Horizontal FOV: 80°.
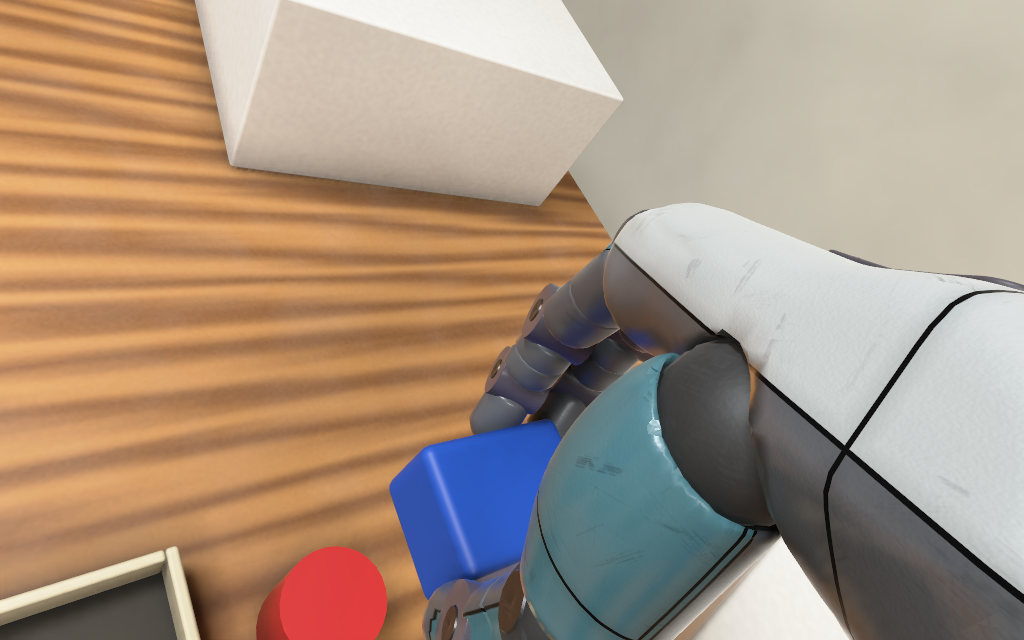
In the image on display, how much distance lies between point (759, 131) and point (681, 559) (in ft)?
3.10

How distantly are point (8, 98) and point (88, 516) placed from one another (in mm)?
318

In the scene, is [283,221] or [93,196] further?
[283,221]

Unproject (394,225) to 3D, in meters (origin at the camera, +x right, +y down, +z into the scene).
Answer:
(-0.110, -0.088, 0.574)

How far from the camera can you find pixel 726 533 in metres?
0.09

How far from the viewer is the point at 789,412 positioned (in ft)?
0.27

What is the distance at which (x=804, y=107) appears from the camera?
86.5 cm

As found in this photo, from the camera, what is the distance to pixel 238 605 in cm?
33.7

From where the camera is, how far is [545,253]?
2.211 feet

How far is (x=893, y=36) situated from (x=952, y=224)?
0.25 meters

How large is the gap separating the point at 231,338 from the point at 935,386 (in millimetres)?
430

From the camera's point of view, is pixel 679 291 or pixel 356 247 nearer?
pixel 679 291

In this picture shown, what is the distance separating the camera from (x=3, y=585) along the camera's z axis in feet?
0.96

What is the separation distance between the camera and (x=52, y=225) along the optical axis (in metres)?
0.40

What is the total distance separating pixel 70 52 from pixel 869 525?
62.5cm

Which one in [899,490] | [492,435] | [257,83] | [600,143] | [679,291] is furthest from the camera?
[600,143]

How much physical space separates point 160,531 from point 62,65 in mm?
381

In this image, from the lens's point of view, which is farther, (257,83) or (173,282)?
(257,83)

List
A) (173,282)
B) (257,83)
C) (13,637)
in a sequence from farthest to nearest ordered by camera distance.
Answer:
(257,83), (173,282), (13,637)

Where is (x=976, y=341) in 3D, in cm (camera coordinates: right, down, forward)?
(5.2, 0.2, 6.8)

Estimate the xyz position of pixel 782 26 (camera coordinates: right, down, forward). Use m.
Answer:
(0.386, -0.419, 0.876)

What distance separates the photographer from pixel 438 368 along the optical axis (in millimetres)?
505

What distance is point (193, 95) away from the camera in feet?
1.75
